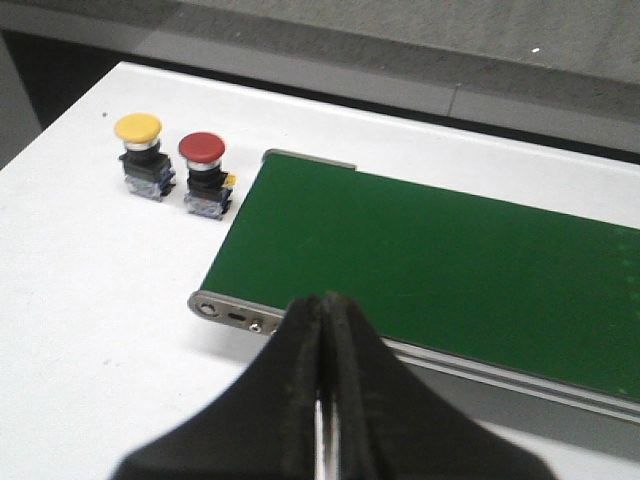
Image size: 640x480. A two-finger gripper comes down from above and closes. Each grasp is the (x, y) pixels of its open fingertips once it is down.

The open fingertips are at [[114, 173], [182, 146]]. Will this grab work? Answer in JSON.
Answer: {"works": true}

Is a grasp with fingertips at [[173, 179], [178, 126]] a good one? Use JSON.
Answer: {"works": false, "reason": "slips"}

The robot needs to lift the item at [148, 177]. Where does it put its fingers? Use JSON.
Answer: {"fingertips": [[108, 158], [178, 147]]}

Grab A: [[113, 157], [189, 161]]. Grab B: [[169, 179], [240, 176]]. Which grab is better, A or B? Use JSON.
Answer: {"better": "B", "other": "finger_hits_object"}

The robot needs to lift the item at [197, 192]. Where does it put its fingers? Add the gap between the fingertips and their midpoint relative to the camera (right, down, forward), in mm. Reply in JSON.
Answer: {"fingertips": [[169, 177], [239, 170]], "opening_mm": 60, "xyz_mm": [-101, -40, 432]}

